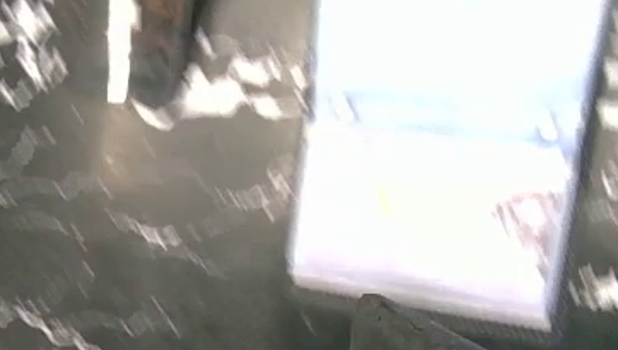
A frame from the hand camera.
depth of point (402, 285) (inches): 11.6
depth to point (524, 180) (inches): 11.3
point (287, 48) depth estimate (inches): 12.3
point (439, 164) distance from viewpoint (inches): 11.5
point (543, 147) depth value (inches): 11.2
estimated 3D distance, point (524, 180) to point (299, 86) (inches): 3.6
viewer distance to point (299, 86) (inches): 12.3
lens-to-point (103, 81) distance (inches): 12.7
